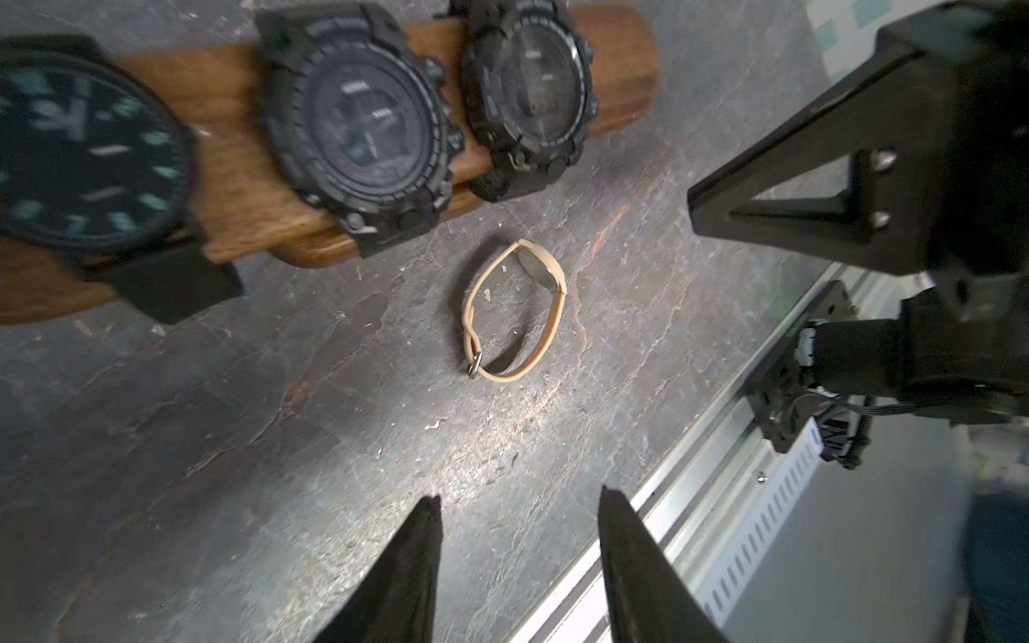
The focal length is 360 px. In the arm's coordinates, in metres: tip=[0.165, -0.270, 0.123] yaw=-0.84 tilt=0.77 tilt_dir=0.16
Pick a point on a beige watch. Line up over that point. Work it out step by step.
Beige watch: at (537, 260)
Spot straight below the gripper: (426, 445)
Gap right in the picture ≈ 0.049 m
Gap up in the picture ≈ 0.090 m
Picture right, in the arm's axes = (cos(yaw), sin(yaw)) = (cos(-0.84), sin(-0.84)) = (0.667, -0.745)
Picture up, in the arm's axes = (-sin(yaw), cos(yaw)) = (0.745, 0.667)
Move = gap right * picture right + gap up * picture up = 0.049 * (0.667, -0.745) + 0.090 * (0.745, 0.667) = (0.100, 0.024) m
Target = tip + move = (0.165, -0.270) + (0.100, 0.024) = (0.265, -0.246) m
Distance to move = sqrt(0.100^2 + 0.024^2) = 0.103 m
Lined up to begin with (within 0.02 m)? 0.103 >= 0.02, so no
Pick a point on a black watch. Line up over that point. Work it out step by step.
Black watch: at (98, 166)
Spot straight below the gripper: (426, 445)
Gap right in the picture ≈ -0.095 m
Gap up in the picture ≈ 0.077 m
Picture right, in the arm's axes = (cos(yaw), sin(yaw)) = (cos(-0.84), sin(-0.84)) = (0.667, -0.745)
Picture up, in the arm's axes = (-sin(yaw), cos(yaw)) = (0.745, 0.667)
Move = gap right * picture right + gap up * picture up = -0.095 * (0.667, -0.745) + 0.077 * (0.745, 0.667) = (-0.006, 0.122) m
Target = tip + move = (0.165, -0.270) + (-0.006, 0.122) = (0.159, -0.148) m
Distance to move = sqrt((-0.006)^2 + 0.122^2) = 0.122 m
Lined up to begin with (within 0.02 m)? 0.122 >= 0.02, so no
